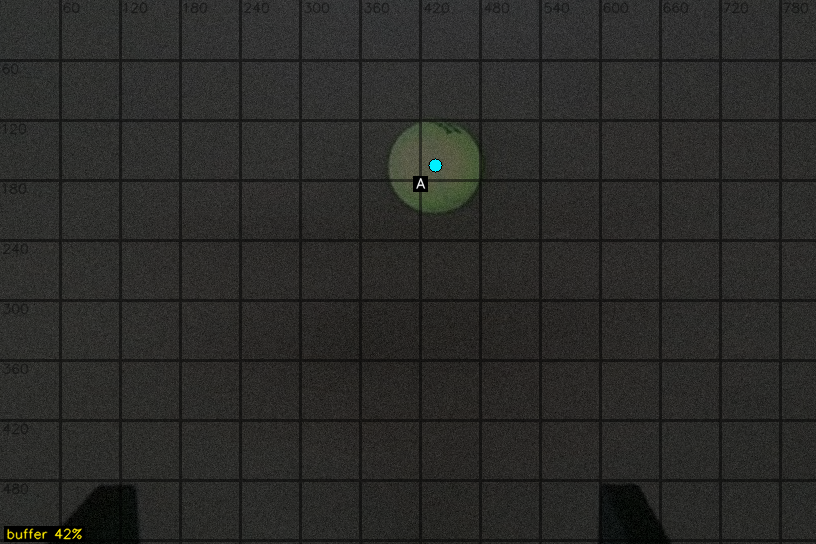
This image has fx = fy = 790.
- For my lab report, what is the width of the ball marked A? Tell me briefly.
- My estimate is 0.068 meters.
